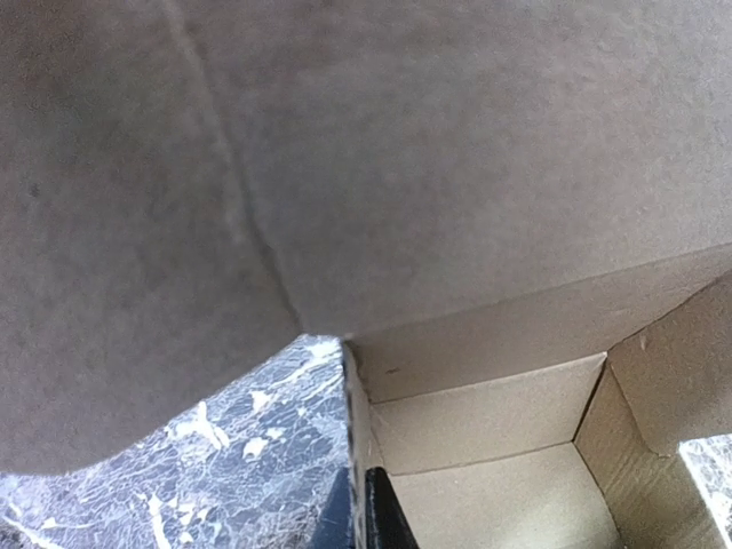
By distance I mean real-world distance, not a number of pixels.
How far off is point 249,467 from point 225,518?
0.106 feet

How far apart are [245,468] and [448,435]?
0.113m

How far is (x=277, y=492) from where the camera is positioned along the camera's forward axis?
172mm

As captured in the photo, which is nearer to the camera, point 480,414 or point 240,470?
point 480,414

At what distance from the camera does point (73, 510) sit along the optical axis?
0.160m

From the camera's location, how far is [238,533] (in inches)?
6.05

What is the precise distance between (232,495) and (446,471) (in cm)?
10.7

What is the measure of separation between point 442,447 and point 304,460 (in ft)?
0.257

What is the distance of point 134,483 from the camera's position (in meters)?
0.178

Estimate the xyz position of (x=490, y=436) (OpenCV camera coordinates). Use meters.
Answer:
(0.055, 0.065, 0.145)

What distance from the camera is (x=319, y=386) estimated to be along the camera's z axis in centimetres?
23.0

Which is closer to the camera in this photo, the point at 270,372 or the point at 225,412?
the point at 225,412

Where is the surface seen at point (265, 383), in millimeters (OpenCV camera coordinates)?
(-57, 68, 237)

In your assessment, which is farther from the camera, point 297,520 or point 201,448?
point 201,448

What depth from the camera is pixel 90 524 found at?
153 mm

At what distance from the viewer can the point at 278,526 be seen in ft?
0.513

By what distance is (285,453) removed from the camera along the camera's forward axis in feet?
0.630

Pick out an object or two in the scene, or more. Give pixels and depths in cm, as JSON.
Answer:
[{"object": "box", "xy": [492, 435], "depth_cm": 14.4}]
